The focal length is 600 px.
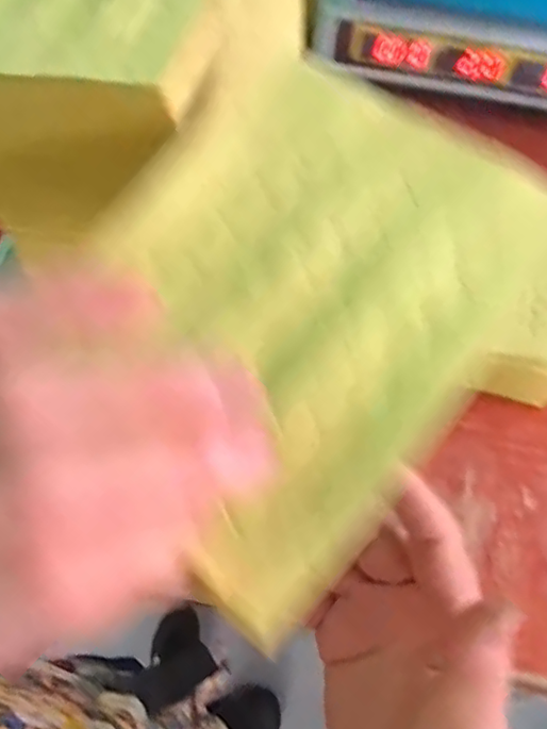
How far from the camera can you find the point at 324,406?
6.68 inches

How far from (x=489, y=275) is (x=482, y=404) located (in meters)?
0.352

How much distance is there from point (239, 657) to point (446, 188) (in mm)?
1091

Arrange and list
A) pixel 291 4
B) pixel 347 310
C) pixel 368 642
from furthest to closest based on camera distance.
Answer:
pixel 291 4 > pixel 368 642 > pixel 347 310

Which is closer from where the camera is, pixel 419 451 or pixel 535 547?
pixel 419 451

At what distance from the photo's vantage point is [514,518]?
475mm

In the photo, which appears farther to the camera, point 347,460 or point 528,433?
point 528,433

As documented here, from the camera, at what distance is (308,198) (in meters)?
0.201

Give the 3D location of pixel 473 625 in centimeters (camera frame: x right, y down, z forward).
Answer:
(6.7, 8.7, 19.8)

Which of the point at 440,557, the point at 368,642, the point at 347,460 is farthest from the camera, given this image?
the point at 368,642

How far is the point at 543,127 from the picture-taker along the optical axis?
64.4cm

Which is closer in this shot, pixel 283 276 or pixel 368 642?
pixel 283 276

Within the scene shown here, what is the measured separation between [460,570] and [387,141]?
16.7 centimetres

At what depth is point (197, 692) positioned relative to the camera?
0.515 meters

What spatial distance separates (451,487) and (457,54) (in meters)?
0.428

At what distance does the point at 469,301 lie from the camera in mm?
181

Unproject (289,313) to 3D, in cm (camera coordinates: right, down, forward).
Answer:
(0.5, -1.5, 18.5)

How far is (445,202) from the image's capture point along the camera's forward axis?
7.70 inches

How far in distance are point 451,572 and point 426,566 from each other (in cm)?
1.0

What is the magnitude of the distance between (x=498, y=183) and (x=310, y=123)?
67mm

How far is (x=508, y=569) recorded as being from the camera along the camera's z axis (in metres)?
0.464

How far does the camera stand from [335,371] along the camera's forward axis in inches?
6.86

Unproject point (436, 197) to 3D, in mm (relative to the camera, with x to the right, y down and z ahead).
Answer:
(53, -54, 197)
